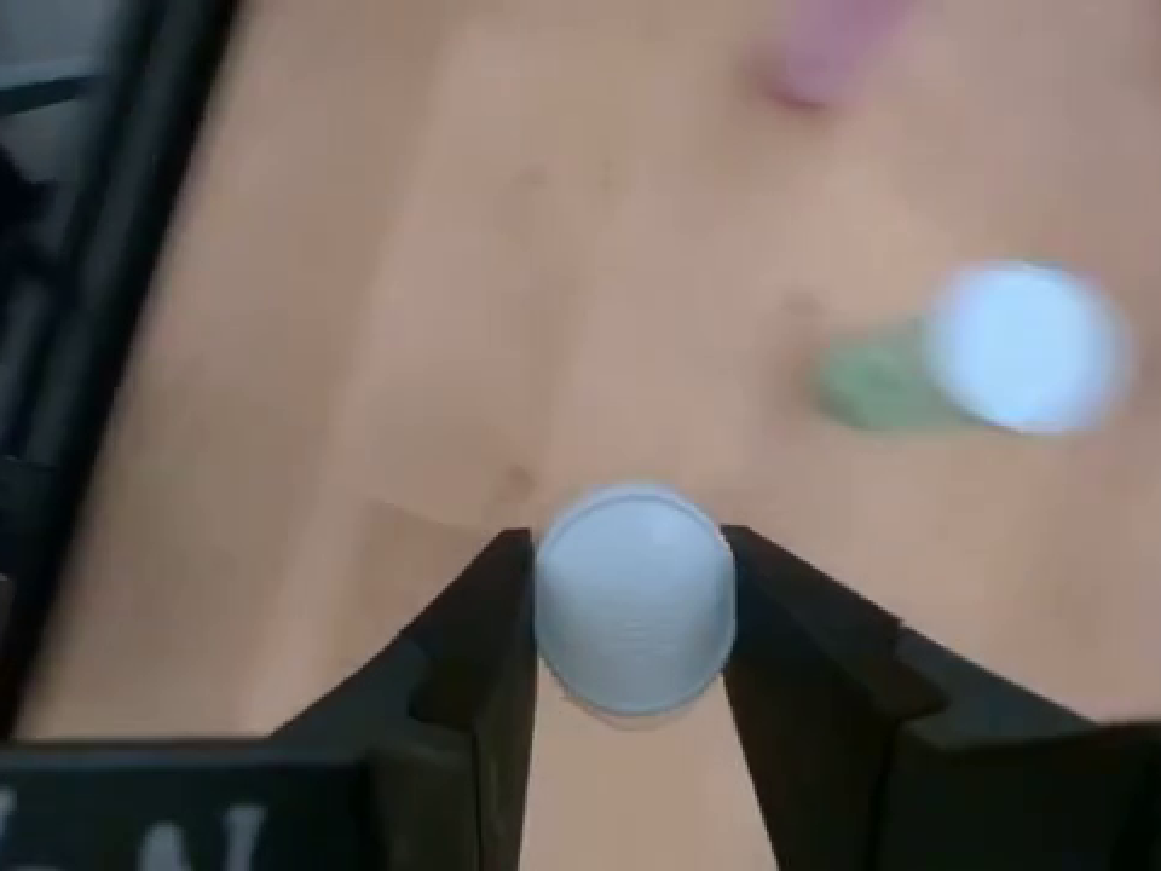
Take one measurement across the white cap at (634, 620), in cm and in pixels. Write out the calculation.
True span ≈ 2.9 cm
Endpoints: (634, 485), (634, 714)
Span in pixels = 714 − 485 = 229 px
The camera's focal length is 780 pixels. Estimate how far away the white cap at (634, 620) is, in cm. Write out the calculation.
Distance from the camera = focal length × true span ÷ span in pixels = 780 × 2.9 ÷ 229 = 9.9 cm
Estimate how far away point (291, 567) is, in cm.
17.7
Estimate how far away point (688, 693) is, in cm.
9.8
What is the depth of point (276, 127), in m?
0.180
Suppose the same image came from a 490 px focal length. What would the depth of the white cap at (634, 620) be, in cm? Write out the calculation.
Distance from the camera = focal length × true span ÷ span in pixels = 490 × 2.9 ÷ 229 = 6.2 cm
